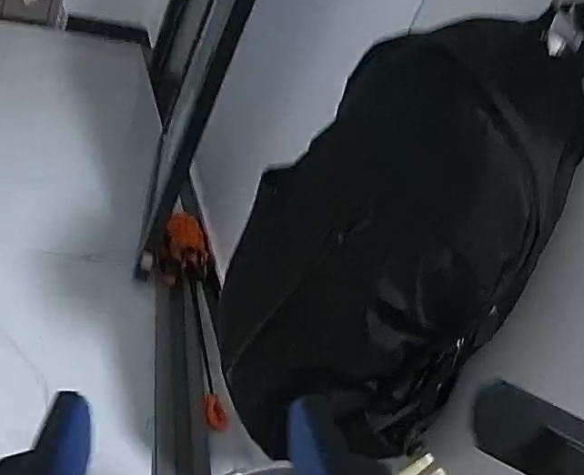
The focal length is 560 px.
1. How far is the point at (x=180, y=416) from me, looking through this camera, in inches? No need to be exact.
about 33 in
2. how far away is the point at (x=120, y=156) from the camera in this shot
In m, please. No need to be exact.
about 1.45 m
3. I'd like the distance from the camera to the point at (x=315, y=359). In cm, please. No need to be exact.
about 47 cm
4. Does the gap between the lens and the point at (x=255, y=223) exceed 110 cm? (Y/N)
N
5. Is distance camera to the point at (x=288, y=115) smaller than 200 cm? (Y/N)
Y
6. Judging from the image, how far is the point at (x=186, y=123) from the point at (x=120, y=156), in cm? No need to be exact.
about 60 cm
